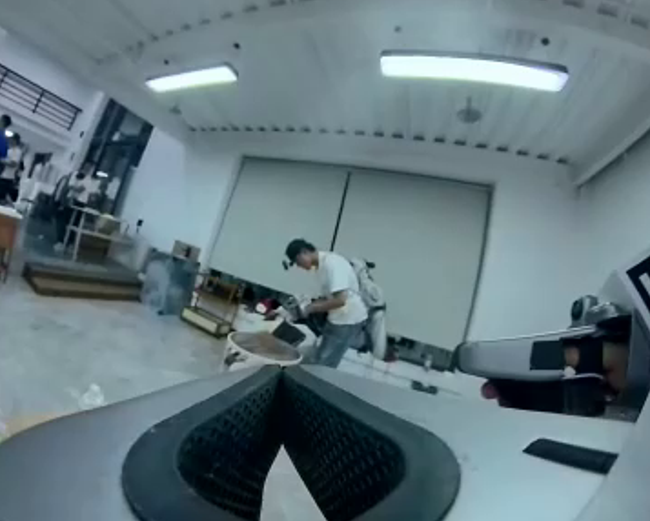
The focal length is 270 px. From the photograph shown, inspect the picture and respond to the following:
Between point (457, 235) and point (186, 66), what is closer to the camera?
point (186, 66)

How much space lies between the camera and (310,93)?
259.6 cm

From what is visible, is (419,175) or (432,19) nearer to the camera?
(432,19)

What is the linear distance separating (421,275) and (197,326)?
110.06 inches

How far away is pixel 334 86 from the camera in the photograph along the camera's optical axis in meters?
2.399

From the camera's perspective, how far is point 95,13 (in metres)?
1.417

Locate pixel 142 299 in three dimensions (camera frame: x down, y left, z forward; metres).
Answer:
(0.600, 2.479, 3.298)

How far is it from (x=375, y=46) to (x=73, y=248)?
4.783 metres

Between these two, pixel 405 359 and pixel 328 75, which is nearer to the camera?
pixel 328 75

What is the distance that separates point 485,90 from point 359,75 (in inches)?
43.31

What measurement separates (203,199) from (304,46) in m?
2.826

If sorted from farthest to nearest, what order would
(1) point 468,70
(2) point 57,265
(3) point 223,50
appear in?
(2) point 57,265
(3) point 223,50
(1) point 468,70

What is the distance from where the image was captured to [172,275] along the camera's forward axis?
3273 millimetres

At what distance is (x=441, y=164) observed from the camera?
10.023ft

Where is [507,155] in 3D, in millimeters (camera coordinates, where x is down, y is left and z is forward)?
(-1139, -2138, 2842)

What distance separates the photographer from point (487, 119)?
2357 mm

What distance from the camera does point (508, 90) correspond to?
187.5 centimetres

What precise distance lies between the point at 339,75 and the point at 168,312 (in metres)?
3.491

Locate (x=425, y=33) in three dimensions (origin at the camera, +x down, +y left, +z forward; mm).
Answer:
(-1561, -774, 1561)

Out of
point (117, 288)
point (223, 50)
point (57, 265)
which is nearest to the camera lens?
point (223, 50)

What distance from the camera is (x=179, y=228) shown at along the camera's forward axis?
13.054 ft

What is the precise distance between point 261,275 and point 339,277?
6.031ft

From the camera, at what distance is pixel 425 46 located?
1.678 meters
